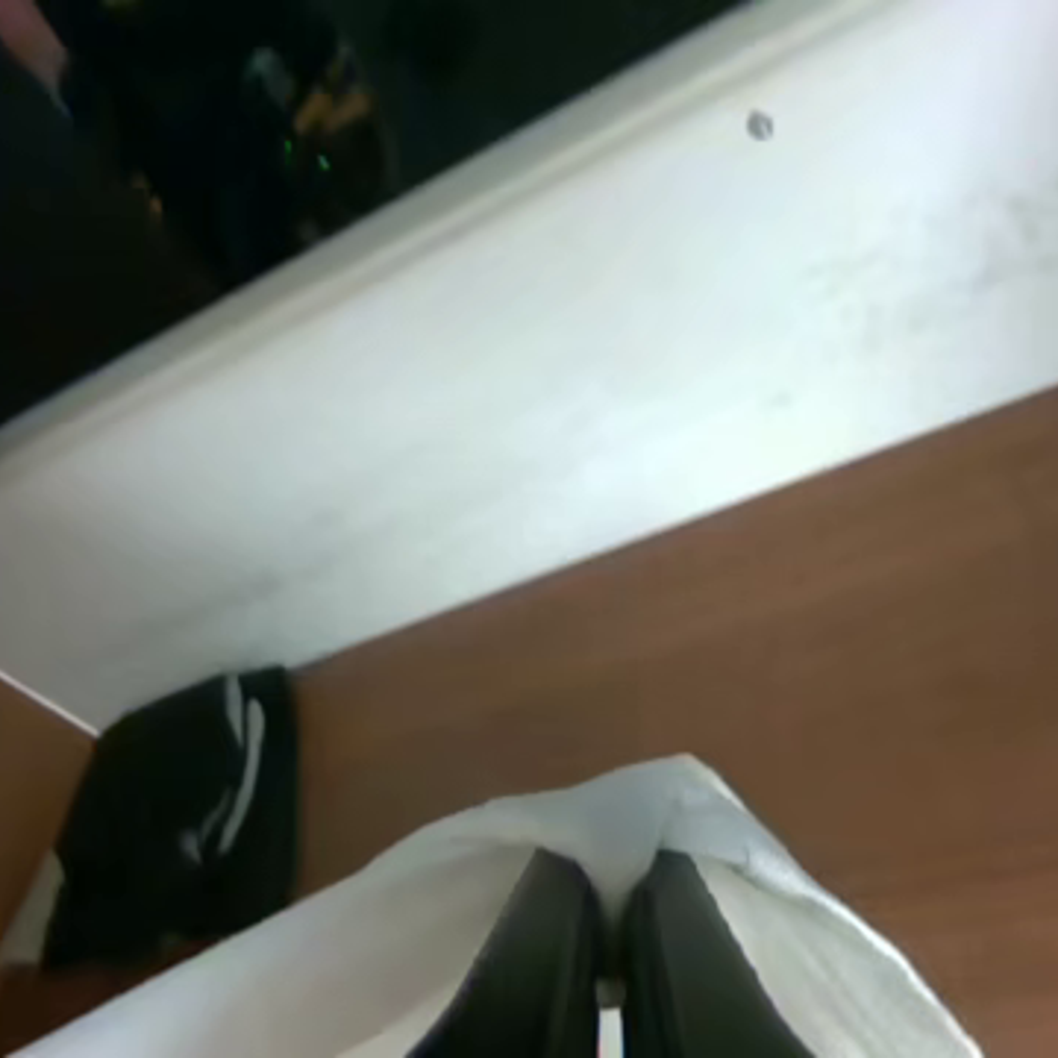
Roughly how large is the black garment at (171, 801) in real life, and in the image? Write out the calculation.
Real span ≈ 25.5 cm
Edge pixels: (171, 695), (171, 944)
Span in the image = 944 − 695 = 249 px
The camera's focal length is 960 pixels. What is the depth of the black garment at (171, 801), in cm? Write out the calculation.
Depth = focal length × real span ÷ span in the image = 960 × 25.5 ÷ 249 = 98.3 cm
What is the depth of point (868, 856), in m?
0.635
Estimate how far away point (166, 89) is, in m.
0.681
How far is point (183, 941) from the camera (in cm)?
88.3
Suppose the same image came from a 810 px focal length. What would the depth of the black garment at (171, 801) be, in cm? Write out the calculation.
Depth = focal length × real span ÷ span in the image = 810 × 25.5 ÷ 249 = 83.0 cm
